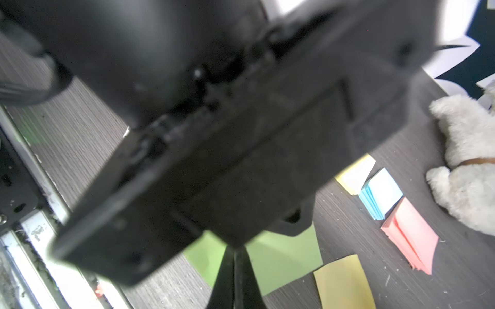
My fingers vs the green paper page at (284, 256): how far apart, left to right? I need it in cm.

right 3.0 cm

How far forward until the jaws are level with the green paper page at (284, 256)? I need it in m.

0.012 m

